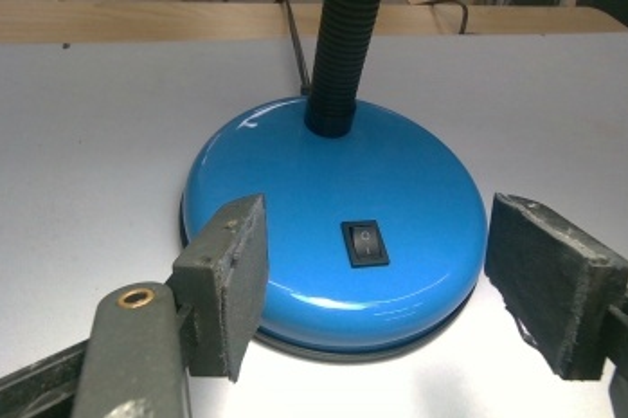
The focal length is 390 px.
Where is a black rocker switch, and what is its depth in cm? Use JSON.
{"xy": [362, 238], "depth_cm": 15.3}
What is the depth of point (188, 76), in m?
0.243
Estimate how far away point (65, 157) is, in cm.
18.7
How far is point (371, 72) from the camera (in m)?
0.281
